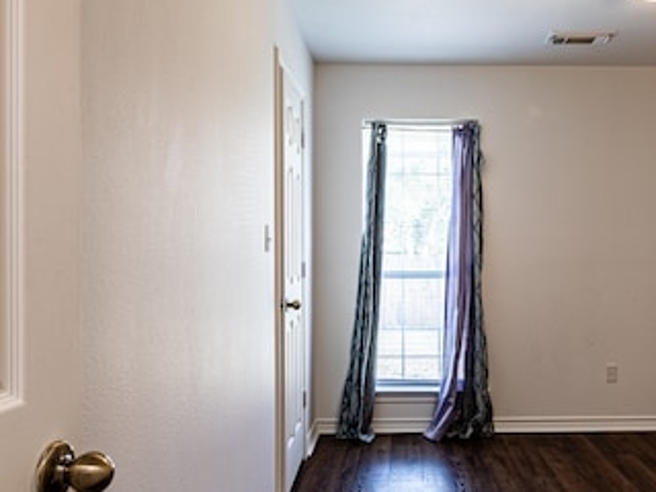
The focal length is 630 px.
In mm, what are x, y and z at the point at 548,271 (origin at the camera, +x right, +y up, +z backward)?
(1473, -172, -3996)

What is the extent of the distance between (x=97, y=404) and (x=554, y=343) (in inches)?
133

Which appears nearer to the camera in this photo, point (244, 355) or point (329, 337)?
point (244, 355)

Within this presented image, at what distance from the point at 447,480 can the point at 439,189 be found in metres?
1.84

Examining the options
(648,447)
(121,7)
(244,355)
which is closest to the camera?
(121,7)

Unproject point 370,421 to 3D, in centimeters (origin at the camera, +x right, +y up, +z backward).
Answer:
(29, -112, -402)

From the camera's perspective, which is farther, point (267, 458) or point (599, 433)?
point (599, 433)

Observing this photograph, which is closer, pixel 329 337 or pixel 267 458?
pixel 267 458

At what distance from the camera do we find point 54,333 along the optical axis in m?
0.77

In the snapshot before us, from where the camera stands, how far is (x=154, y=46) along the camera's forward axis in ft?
4.91

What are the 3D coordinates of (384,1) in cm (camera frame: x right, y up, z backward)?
(28, 119, -302)

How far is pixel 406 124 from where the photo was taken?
409cm

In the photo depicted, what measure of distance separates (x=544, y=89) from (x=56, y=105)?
378cm

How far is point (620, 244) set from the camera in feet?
12.9

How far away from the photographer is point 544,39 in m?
3.48

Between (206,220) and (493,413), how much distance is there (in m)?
2.80

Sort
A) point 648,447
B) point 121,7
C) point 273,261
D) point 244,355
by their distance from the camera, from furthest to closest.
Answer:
point 648,447, point 273,261, point 244,355, point 121,7

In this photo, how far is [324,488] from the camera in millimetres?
3219

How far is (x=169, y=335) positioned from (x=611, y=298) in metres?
3.27

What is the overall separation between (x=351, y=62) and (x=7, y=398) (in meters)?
3.73

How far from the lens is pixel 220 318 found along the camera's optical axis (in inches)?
79.0

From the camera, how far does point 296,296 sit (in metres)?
3.43

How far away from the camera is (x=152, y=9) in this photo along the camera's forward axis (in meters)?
1.48
